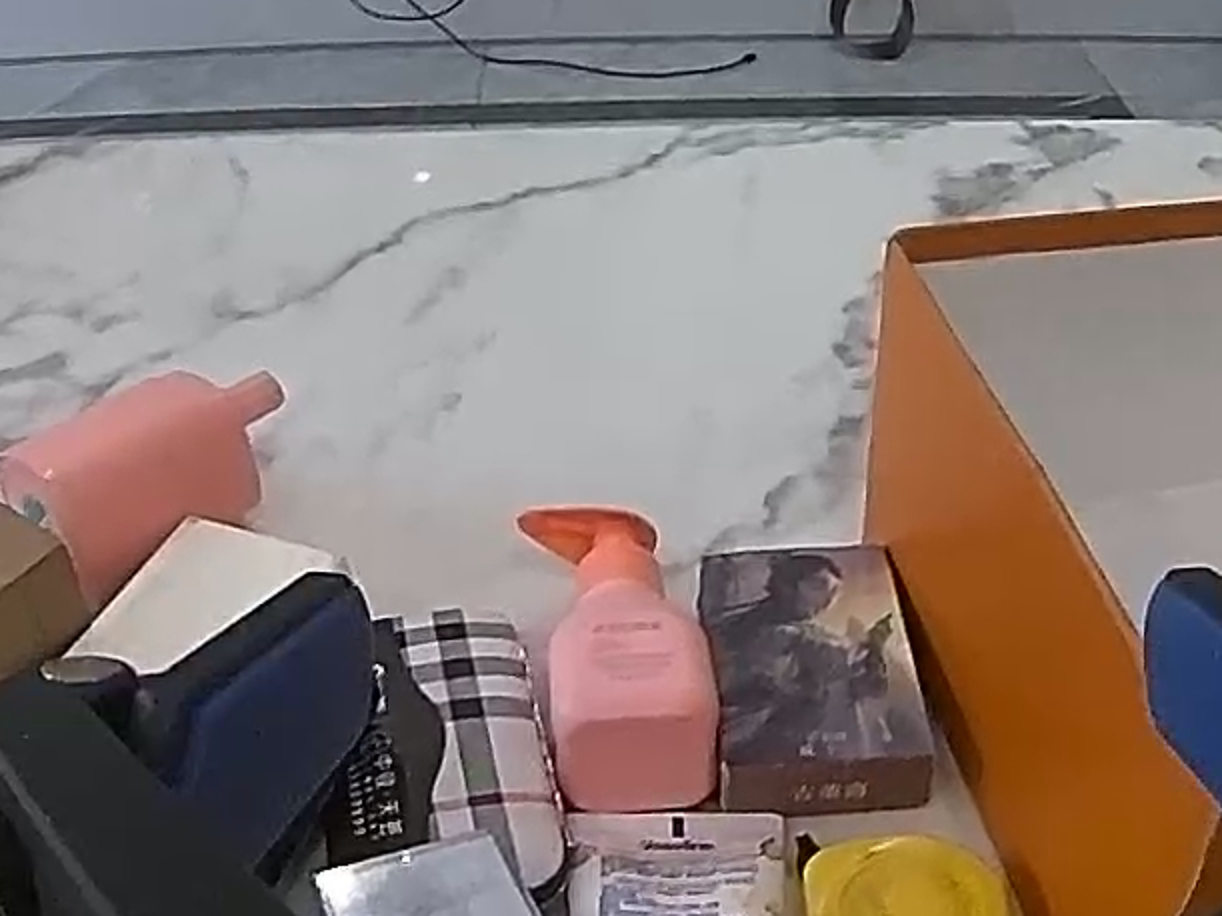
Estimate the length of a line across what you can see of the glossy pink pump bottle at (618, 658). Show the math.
Actual size ≈ 4.5 cm
Endpoints: (537, 668), (709, 647)
Size in pixels = √((709 − 537)² + (668 − 647)²) = 173 px
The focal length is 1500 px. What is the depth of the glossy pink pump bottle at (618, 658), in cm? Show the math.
Depth = focal length × actual size / size in pixels = 1500 × 4.5 / 173 = 39.0 cm
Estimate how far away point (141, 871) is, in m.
0.074
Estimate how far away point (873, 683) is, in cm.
39.3
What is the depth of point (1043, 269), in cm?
44.4
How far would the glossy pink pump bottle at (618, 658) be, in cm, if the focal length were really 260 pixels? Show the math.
Depth = focal length × actual size / size in pixels = 260 × 4.5 / 173 = 6.8 cm
